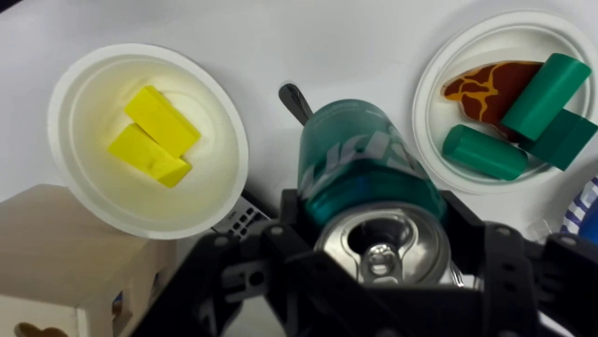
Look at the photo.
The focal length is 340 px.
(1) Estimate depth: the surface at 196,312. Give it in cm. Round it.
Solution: roughly 8 cm
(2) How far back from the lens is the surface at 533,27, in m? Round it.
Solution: roughly 0.26 m
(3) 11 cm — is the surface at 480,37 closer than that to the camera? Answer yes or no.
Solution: no
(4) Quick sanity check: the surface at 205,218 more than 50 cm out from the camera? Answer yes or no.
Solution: no
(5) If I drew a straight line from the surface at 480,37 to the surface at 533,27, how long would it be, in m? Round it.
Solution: roughly 0.04 m
